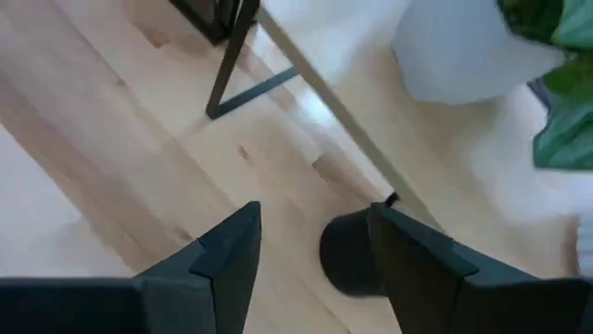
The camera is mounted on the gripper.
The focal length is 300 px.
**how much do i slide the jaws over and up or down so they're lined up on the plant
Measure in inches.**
Translate 3.7 inches to the right and 0.9 inches up.

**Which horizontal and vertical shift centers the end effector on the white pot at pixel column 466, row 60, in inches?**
The move is 3.4 inches to the right and 2.0 inches up.

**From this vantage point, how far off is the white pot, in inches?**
The white pot sits about 6.7 inches away.

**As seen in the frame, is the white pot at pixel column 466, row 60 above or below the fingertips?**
In the frame, the white pot at pixel column 466, row 60 is above the fingertips.

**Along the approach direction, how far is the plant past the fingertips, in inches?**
Approximately 0.7 inches.

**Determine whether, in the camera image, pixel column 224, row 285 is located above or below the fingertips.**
Pixel column 224, row 285 appears below the fingertips in the camera image.

